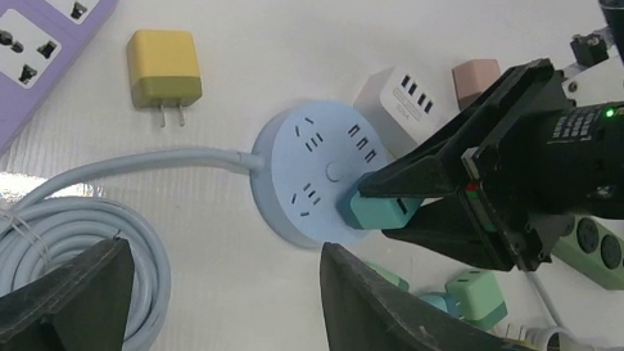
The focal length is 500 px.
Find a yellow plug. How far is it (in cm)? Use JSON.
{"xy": [164, 68], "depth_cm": 31.2}
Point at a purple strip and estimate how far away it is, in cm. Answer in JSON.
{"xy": [9, 54], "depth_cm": 26.7}
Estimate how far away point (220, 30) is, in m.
0.364
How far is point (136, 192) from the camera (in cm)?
32.2
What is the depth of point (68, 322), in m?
0.096
